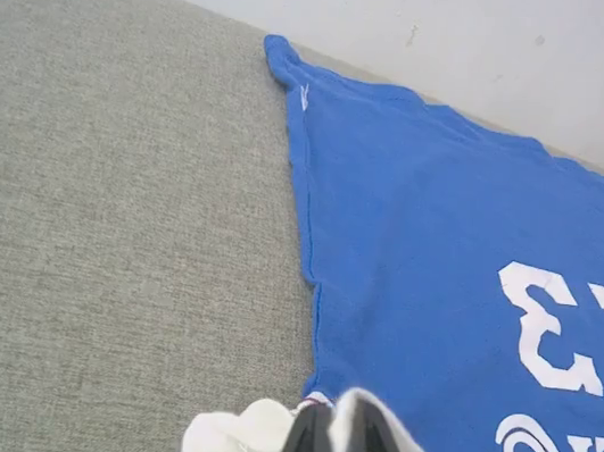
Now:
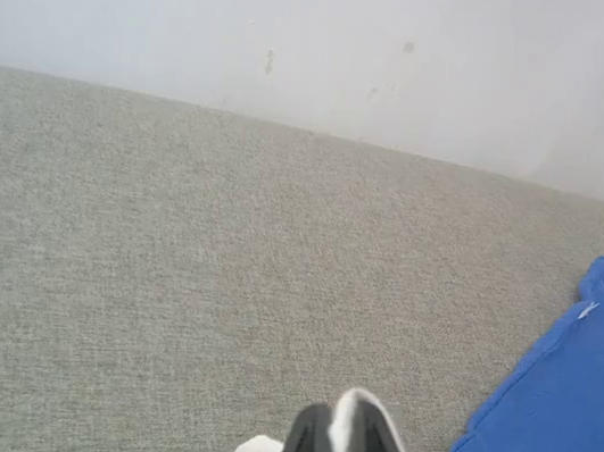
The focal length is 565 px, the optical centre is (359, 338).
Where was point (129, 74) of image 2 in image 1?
[287, 29]
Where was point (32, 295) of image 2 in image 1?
[254, 186]
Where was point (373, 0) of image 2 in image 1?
out of view
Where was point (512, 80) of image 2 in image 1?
out of view
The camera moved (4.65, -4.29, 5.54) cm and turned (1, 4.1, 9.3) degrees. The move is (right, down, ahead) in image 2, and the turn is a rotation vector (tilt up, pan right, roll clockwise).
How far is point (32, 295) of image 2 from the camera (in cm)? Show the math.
Same point in image 1: (254, 186)
Lens distortion: small
Without the rotation = (254, 186) rotated by (-1, -4.1, -9.3) degrees = (189, 216)
Disparity in x = 189 - 32 = 157 px
Pixels from centre = 189 - 359 = -170 px
Depth = (focal length * move right - pixels from centre * move ahead) / disparity = (565 * 4.65 - (-170) * 5.54) / 157 = (2627.25 - (-941.8)) / 157 = 3569.05 / 157 = 22.7 cm
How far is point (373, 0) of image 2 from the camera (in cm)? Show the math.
Same point in image 1: out of view, so can't triangulate
Depth by eye: about 49.6 cm
